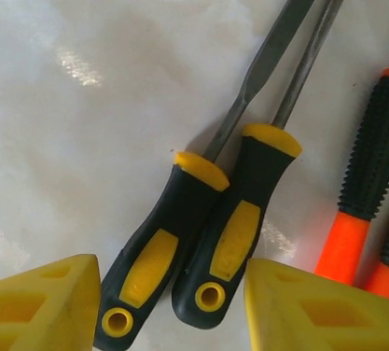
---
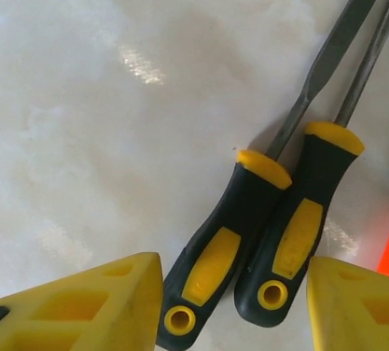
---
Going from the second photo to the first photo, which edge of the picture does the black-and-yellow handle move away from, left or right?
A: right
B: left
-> A: right
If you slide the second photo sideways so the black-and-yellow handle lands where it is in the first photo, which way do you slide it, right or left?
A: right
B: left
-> B: left
